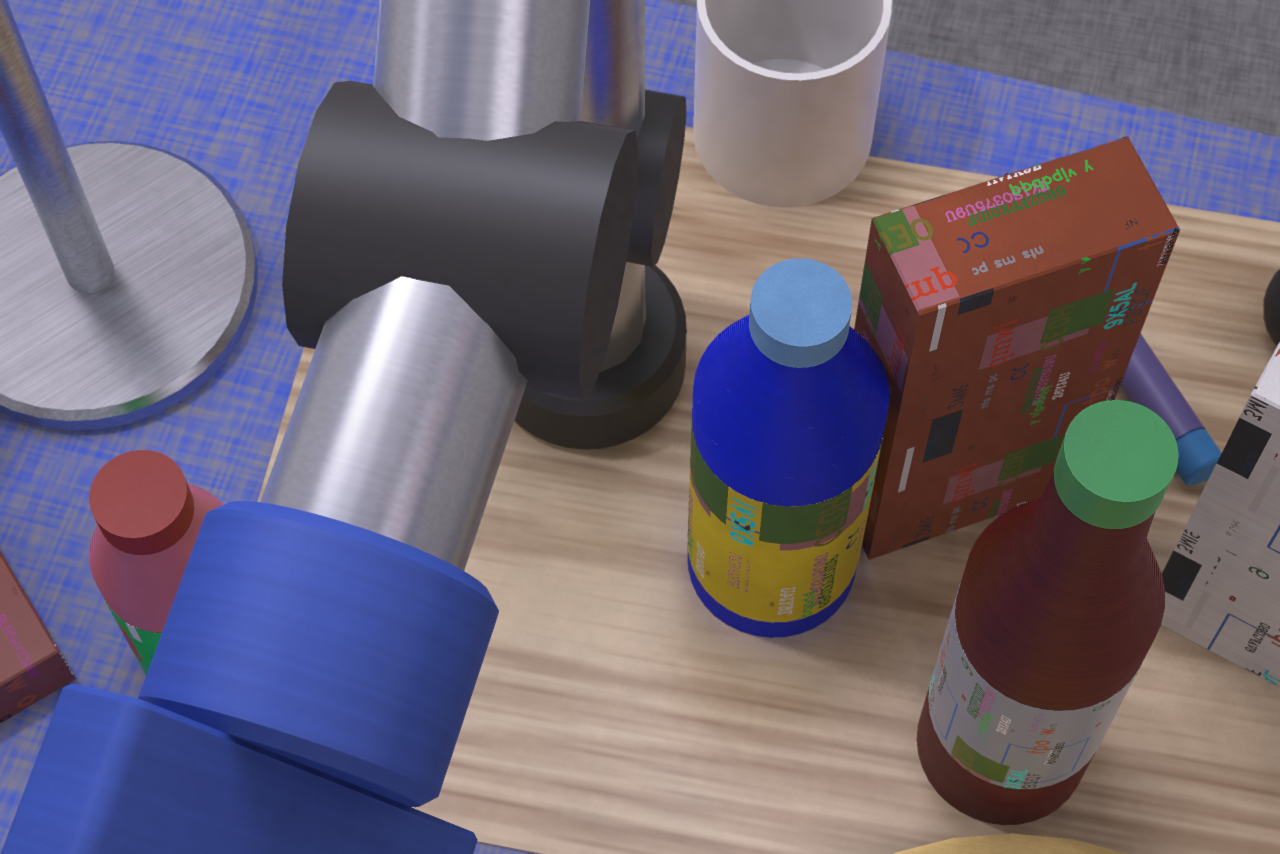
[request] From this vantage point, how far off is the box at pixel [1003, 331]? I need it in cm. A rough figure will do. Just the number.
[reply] 71
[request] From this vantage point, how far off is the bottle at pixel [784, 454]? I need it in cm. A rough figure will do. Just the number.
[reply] 71
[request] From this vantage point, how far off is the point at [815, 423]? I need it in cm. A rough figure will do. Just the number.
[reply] 70
